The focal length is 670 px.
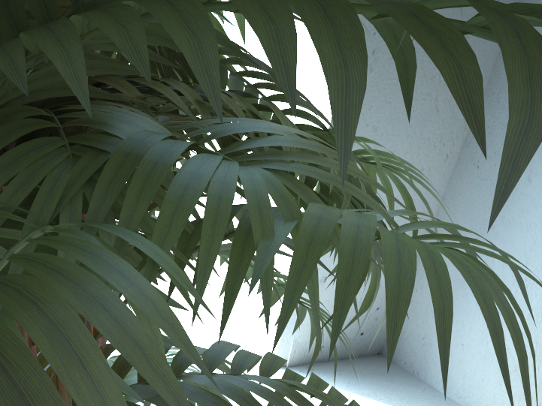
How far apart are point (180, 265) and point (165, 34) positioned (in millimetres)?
110

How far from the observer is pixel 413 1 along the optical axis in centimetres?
21

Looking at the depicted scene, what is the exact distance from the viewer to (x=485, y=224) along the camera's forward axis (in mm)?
1935

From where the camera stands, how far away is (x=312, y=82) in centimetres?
194

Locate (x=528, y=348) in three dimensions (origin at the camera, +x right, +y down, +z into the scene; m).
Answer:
(0.67, 0.38, 1.79)

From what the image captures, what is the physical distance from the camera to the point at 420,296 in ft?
7.61

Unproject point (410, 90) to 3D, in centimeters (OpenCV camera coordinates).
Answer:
(6, -5, 28)

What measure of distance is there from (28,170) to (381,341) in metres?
2.43

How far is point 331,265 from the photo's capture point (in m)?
2.22

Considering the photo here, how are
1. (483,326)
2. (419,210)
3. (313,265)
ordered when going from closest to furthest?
(313,265), (483,326), (419,210)

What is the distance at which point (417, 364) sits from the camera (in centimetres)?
237

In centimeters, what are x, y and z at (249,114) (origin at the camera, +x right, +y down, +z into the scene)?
(-2, -7, 49)

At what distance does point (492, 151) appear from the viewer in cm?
188

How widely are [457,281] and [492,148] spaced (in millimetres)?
450

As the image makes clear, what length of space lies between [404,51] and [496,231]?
1.72 m

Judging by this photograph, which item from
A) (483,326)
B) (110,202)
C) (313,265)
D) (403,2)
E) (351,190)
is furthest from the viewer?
(483,326)

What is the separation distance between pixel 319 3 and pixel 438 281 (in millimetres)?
119

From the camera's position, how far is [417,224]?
33 cm

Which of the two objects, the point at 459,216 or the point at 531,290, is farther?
the point at 459,216

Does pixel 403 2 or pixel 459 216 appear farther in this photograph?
pixel 459 216

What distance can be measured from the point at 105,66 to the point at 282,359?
29cm

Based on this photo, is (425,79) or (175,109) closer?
(175,109)

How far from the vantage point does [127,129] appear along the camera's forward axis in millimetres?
338
